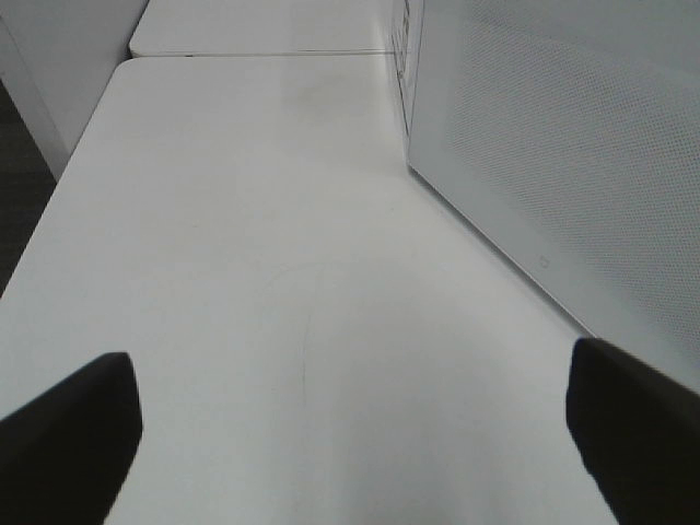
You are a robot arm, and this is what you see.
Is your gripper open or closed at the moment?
My gripper is open, with its fingers spread wide apart.

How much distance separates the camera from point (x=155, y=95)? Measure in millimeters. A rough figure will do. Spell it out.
Six hundred forty-two millimetres.

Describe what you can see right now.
I see a mostly bare, pale flat surface with grey-white panels around its far and right sides, and the two dark tips of my gripper at the lower left and lower right.

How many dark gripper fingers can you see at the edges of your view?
Two

